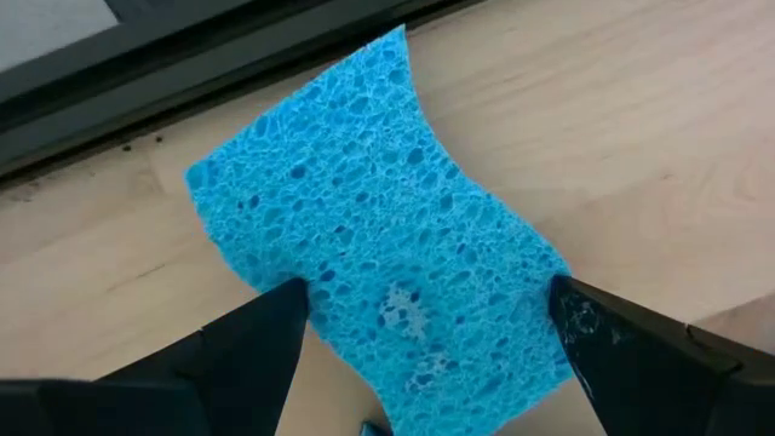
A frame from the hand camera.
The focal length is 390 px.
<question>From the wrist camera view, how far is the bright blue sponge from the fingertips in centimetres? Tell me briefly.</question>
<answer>Around 3.4 centimeters to the bright blue sponge.</answer>
